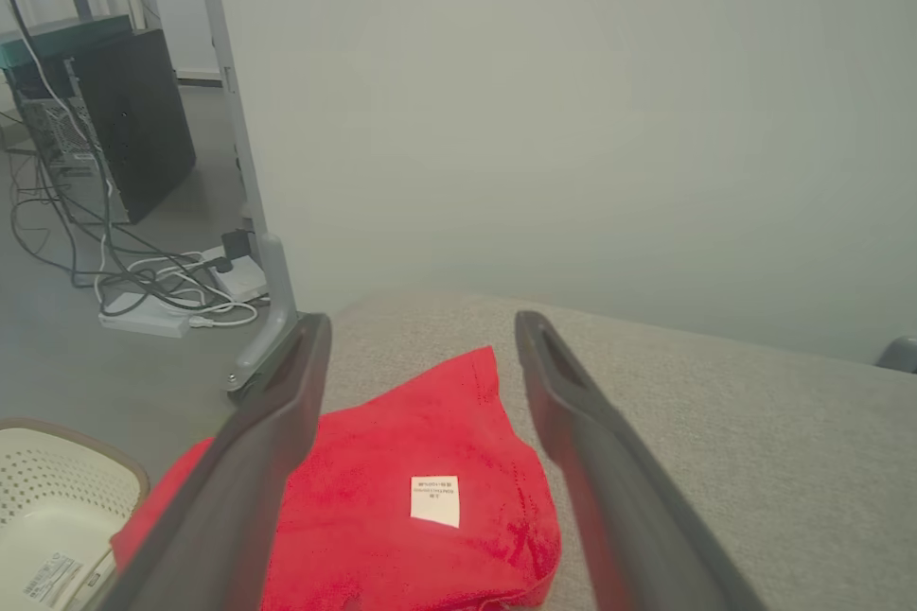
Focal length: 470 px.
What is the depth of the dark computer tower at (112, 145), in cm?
118.0
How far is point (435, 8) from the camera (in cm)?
53.6
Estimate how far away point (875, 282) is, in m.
0.56
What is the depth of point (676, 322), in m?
0.67
